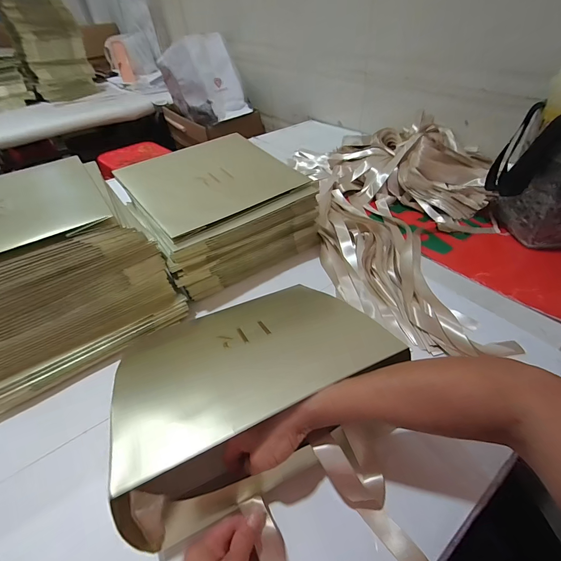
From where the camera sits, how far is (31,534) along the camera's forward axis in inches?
13.87

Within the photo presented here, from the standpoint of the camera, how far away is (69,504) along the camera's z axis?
1.243 feet

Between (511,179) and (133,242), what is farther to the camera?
(511,179)

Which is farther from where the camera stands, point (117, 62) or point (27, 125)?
point (117, 62)

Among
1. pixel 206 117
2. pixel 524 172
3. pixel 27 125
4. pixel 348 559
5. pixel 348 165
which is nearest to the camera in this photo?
pixel 348 559

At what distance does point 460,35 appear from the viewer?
84.2 centimetres

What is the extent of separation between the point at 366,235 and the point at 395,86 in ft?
2.321

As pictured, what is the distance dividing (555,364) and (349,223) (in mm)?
426

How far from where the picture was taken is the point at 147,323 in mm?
528

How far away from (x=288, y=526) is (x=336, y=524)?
53 mm

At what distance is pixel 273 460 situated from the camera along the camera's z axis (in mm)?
298

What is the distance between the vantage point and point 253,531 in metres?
0.299

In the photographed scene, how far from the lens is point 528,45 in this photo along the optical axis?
705 millimetres

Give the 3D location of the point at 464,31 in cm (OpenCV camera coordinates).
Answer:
(49.0, -65.8, 82.5)

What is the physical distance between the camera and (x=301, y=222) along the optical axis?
0.625 metres

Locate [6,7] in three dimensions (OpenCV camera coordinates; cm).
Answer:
(-132.2, -132.1, 162.5)

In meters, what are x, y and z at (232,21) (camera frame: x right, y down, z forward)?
(-0.242, -1.315, 1.644)

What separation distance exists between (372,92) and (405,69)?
13.7 cm

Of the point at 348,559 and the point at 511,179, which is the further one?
the point at 511,179

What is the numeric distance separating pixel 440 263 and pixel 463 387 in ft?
1.417

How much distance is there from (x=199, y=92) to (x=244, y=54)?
466mm

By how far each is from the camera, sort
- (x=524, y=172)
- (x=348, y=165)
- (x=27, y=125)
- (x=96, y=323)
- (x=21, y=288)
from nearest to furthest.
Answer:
(x=21, y=288), (x=96, y=323), (x=524, y=172), (x=348, y=165), (x=27, y=125)

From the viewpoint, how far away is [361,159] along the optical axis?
2.904ft
